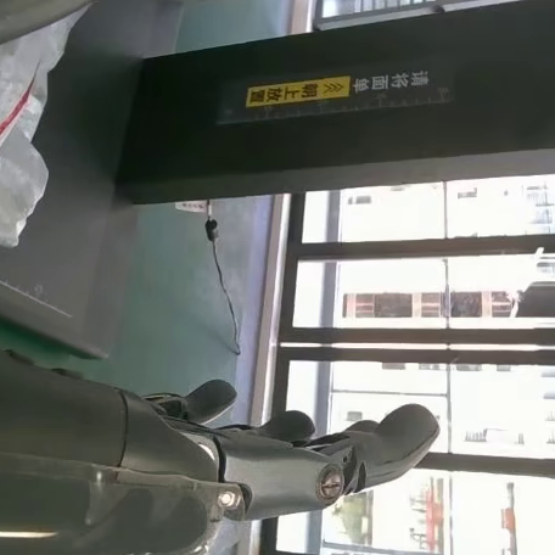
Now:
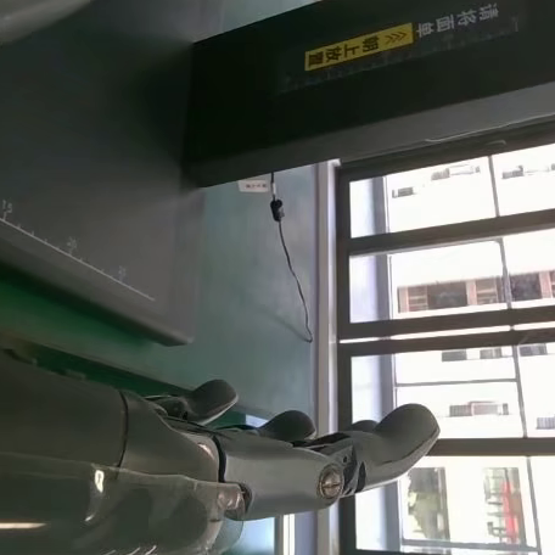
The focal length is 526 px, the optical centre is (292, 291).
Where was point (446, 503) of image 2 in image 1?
[371, 508]
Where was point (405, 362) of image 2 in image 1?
[344, 368]
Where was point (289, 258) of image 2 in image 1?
[221, 275]
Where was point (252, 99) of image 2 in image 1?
[193, 126]
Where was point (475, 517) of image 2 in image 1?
[398, 523]
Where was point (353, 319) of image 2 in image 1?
[296, 323]
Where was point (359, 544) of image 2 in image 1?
[279, 546]
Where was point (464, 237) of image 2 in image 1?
[413, 253]
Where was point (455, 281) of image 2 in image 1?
[402, 293]
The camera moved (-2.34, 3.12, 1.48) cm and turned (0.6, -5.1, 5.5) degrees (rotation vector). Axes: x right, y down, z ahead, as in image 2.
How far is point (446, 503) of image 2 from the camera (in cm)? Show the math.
Same point in image 1: (371, 508)
Lens distortion: small
Corrected for the turn = (371, 508) rotated by (-0.6, 5.1, -5.5) degrees = (441, 508)
Disparity in x = 441 - 446 = -5 px, too small to triangulate
Depth ≈ 260.5 cm
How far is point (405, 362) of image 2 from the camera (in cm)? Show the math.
Same point in image 1: (344, 368)
Lens distortion: small
Corrected for the turn = (344, 368) rotated by (-0.6, 5.1, -5.5) degrees = (399, 367)
Disparity in x = 399 - 405 = -6 px, too small to triangulate
Depth ≈ 287.1 cm
